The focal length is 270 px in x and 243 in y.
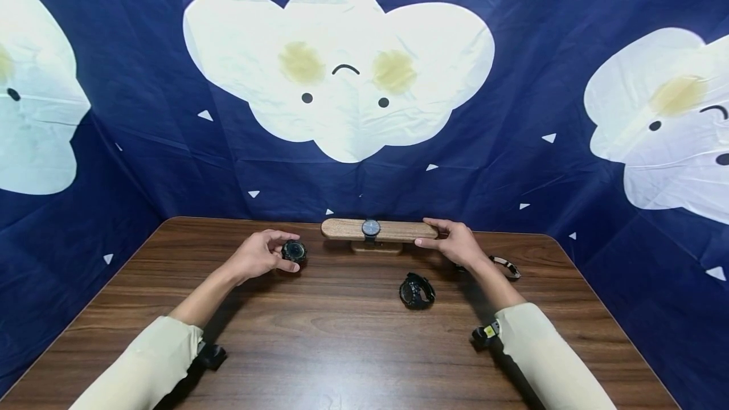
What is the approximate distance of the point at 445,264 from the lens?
2.059ft

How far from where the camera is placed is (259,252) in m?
0.48

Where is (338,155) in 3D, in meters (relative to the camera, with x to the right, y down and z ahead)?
(-0.073, -0.110, 0.545)

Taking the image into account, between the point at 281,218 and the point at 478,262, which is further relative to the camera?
the point at 281,218

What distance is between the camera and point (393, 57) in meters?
0.41

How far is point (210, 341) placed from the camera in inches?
17.74

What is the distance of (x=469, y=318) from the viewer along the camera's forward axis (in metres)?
0.52

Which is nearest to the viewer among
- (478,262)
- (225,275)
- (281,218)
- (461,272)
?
(225,275)

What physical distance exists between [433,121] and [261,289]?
1.589ft

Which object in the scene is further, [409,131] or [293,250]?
[293,250]

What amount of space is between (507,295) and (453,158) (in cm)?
29.6

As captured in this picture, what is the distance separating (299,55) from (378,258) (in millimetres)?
463

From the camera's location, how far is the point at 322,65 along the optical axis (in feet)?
1.41

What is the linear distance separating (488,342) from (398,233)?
0.27m

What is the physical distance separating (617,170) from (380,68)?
0.53m

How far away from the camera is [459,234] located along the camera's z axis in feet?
1.71

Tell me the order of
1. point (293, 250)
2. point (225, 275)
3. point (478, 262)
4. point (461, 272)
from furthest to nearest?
1. point (461, 272)
2. point (293, 250)
3. point (478, 262)
4. point (225, 275)

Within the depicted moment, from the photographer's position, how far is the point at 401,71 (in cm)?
42.8

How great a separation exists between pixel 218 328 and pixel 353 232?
0.30 m

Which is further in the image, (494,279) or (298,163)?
(298,163)

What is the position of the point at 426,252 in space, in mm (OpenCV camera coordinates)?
(126, 129, 646)

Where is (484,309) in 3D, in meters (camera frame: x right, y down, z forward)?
(0.224, 0.234, 0.539)

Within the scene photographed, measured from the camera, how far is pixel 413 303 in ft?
1.66
